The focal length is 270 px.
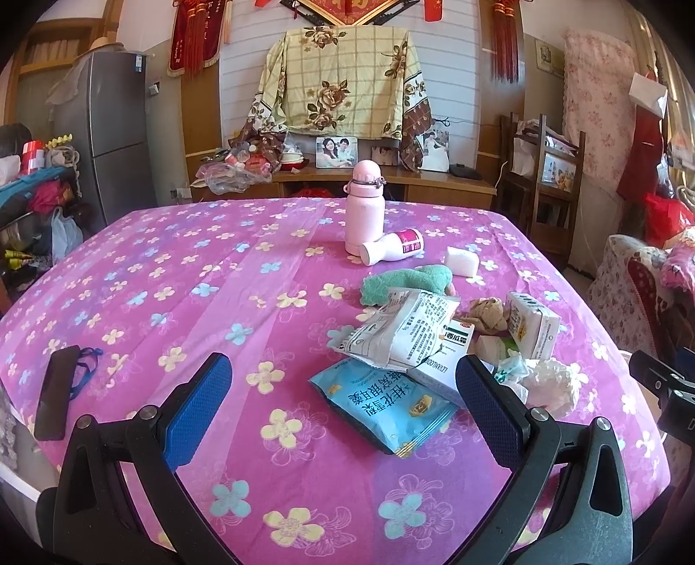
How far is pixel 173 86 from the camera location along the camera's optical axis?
1289 millimetres

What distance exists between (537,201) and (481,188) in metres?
0.35

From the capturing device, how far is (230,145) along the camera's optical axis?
1.45m

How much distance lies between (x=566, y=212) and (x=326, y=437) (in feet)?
5.89

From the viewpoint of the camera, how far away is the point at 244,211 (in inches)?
28.54

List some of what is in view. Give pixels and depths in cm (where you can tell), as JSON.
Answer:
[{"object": "grey fridge", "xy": [115, 130]}, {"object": "wooden sideboard", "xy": [391, 178]}, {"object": "table", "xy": [195, 270], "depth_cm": 44.7}]

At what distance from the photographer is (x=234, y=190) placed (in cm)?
136.9

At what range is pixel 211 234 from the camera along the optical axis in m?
0.59

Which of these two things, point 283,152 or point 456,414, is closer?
point 456,414

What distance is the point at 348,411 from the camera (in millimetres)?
210

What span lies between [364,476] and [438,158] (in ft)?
5.81

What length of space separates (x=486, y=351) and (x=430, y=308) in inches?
3.37

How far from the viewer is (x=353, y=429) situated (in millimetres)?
216

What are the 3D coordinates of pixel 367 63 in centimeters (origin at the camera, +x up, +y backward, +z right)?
(128.3, -116.0, 13.3)

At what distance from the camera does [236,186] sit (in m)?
1.36

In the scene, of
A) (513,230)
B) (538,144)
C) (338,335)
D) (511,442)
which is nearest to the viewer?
(511,442)

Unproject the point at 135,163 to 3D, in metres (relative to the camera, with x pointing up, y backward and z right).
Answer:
(0.807, -1.246, -1.399)

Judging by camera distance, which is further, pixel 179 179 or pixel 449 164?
pixel 179 179
